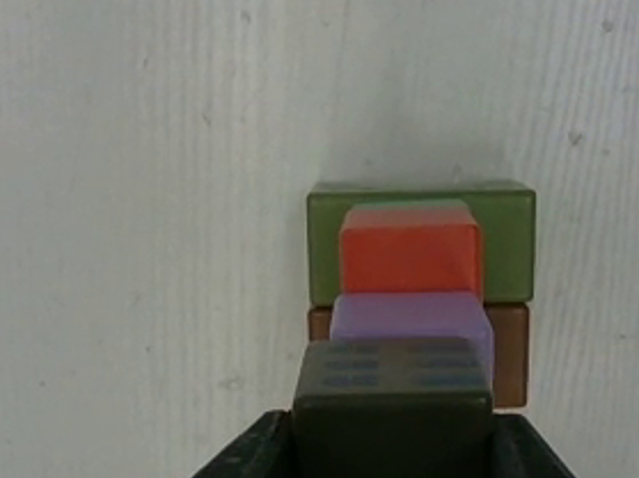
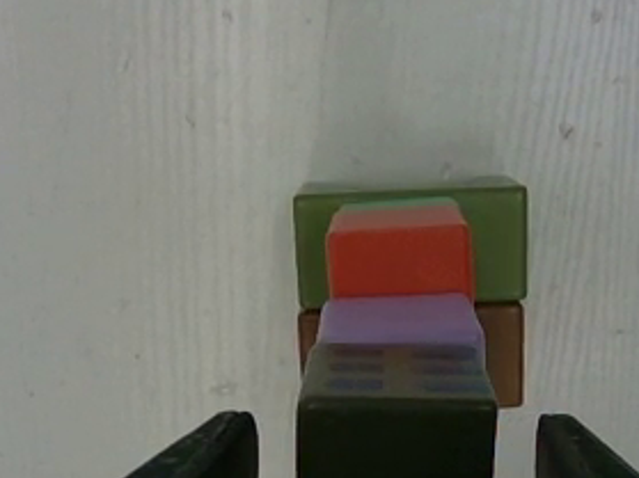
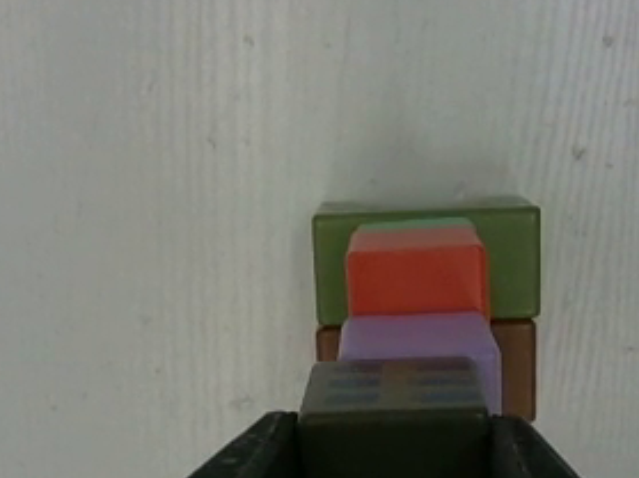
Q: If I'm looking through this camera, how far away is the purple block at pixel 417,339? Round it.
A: ~18cm.
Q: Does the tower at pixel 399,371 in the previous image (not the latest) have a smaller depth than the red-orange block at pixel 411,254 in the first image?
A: Yes.
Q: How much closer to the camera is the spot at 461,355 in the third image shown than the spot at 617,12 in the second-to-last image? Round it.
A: 8cm.
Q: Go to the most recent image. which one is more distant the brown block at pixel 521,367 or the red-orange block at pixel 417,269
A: The brown block.
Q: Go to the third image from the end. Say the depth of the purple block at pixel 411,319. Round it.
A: ~18cm.
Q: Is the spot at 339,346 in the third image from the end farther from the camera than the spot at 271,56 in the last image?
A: No.
